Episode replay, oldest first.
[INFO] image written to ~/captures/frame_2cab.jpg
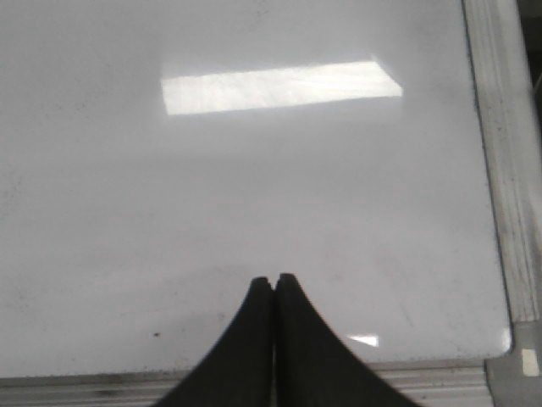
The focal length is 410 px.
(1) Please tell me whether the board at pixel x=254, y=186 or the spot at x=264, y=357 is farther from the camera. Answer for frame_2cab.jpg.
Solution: The board at pixel x=254, y=186.
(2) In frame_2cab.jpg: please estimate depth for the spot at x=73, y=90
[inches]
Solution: Approximately 6.7 in.
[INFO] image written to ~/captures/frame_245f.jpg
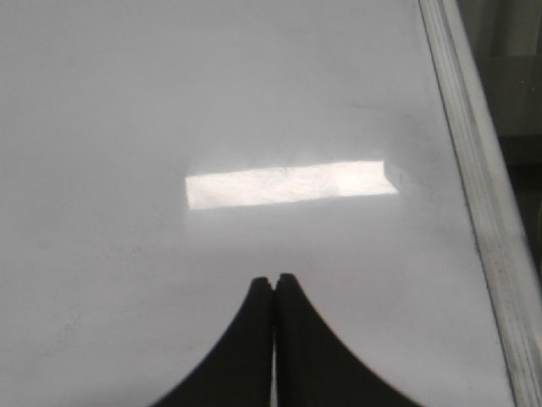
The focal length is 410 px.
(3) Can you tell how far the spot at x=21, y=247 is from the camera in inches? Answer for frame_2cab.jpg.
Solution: Approximately 6.2 in.
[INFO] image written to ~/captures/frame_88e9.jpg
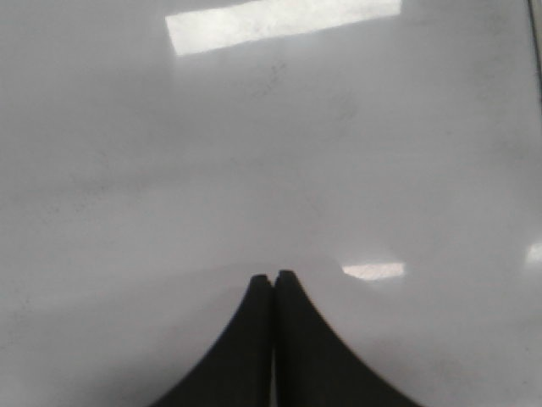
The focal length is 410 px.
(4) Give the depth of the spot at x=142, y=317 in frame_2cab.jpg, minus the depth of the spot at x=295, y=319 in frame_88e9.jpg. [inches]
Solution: 2.6 in.
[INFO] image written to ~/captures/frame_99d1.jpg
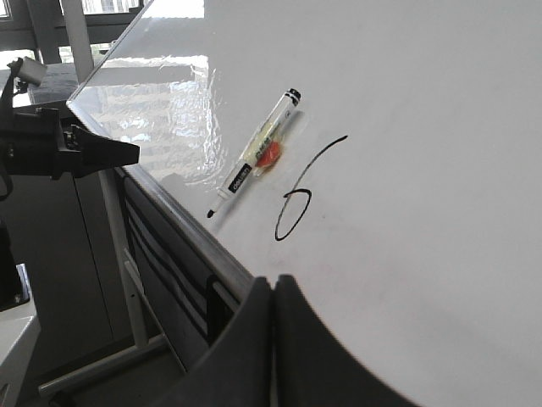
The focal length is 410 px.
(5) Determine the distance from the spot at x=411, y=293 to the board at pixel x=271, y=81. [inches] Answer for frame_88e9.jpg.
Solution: Approximately 3.4 in.
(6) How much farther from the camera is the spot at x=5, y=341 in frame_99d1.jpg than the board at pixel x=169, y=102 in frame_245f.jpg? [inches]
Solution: 7.6 in.
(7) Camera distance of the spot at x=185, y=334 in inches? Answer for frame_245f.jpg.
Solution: Approximately 7.1 in.
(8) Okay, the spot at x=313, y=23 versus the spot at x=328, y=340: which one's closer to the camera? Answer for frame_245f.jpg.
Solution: The spot at x=328, y=340.
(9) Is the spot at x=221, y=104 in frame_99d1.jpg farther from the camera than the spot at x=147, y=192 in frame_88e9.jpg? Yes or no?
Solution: Yes.
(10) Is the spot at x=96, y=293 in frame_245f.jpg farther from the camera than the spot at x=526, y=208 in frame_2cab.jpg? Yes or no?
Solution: Yes.
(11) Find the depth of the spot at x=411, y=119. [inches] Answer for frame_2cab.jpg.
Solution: Approximately 6.6 in.
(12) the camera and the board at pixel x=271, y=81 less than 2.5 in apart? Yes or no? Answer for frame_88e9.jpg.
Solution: No.
